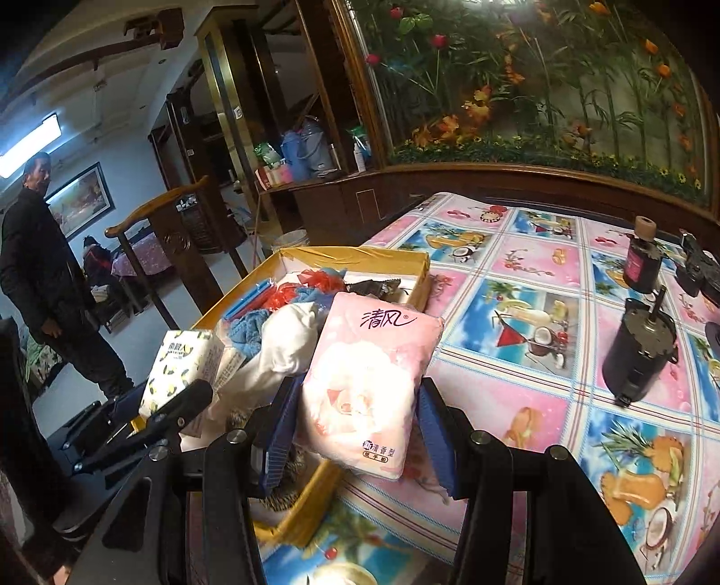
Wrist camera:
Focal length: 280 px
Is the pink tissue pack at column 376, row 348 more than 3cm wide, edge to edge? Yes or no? yes
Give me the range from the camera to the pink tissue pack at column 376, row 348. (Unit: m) roughly 0.118m
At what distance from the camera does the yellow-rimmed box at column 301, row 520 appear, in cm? roughly 12.5cm
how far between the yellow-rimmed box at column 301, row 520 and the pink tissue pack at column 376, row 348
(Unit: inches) roughly 4.5in
